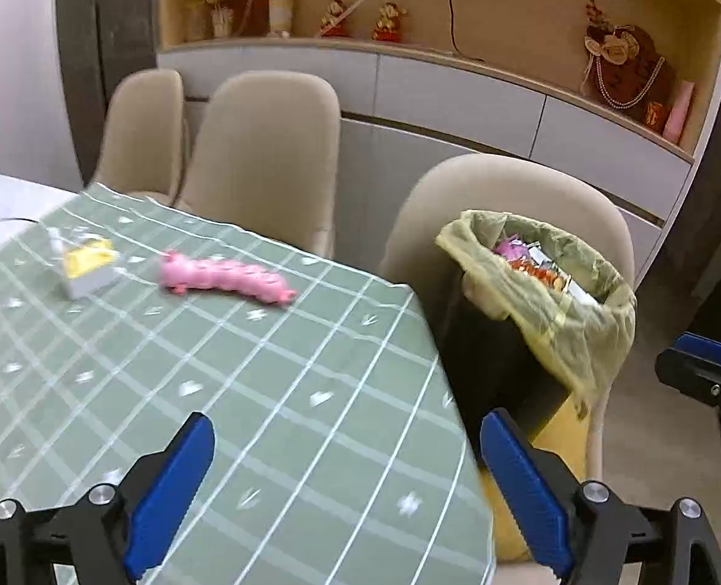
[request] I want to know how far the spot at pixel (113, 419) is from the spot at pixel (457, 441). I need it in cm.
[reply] 27.7
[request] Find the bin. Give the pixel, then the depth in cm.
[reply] (541, 302), 27.4 centimeters
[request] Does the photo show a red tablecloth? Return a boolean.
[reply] False
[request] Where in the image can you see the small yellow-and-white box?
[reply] (88, 265)
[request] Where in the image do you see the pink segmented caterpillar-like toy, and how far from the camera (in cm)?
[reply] (227, 281), 35.6 centimeters
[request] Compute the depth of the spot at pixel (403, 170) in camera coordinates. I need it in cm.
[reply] 98.6
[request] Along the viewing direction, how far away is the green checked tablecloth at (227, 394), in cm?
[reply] 28.0
